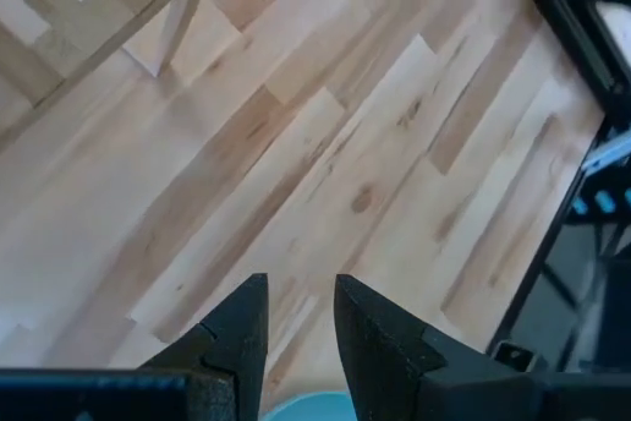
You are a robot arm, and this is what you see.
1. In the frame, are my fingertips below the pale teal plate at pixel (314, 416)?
no
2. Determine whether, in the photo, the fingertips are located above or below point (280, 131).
below
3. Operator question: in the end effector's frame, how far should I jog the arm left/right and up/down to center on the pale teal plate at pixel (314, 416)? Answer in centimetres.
right: 3.1 cm, down: 24.4 cm
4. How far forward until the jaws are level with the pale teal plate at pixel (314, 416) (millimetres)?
193 mm
